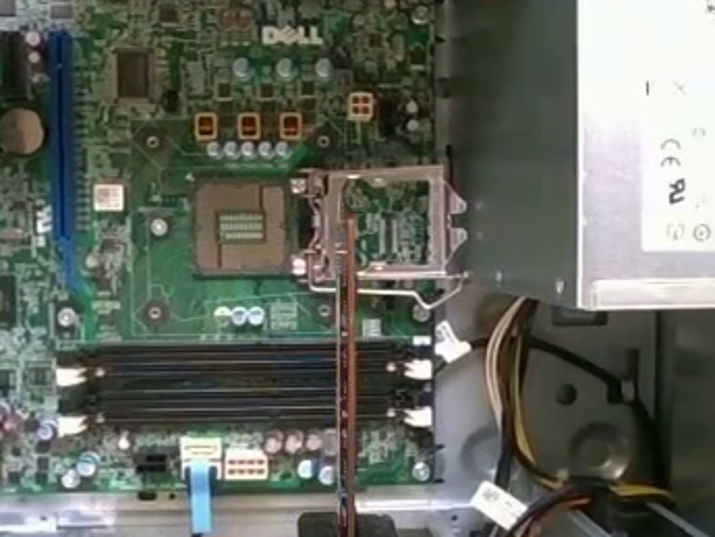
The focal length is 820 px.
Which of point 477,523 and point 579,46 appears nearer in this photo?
point 579,46

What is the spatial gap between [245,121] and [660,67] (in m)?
0.18

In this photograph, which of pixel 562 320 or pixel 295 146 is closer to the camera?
pixel 295 146

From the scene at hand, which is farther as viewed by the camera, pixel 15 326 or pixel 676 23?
pixel 15 326

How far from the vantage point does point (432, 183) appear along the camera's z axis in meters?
0.35

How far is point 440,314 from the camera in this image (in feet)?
1.25

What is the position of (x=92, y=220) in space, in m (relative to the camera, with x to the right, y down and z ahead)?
(-0.117, -0.021, 0.355)

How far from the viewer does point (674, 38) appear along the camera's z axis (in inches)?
9.16

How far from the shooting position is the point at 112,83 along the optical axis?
35.3 centimetres

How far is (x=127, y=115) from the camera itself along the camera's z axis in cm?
35.5

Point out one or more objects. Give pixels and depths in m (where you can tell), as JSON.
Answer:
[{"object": "open processor socket", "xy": [382, 224], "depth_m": 0.369}, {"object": "power supply", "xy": [713, 92], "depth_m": 0.235}, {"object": "ram", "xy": [345, 372]}]

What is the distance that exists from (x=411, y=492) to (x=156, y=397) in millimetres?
127

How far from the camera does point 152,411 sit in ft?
1.17

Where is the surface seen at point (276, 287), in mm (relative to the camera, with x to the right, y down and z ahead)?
(-36, 8, 365)

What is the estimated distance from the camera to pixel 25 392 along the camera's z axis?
0.35 metres

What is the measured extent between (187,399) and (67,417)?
5.2 cm

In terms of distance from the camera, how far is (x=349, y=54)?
36.5 centimetres

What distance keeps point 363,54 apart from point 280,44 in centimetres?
3.7
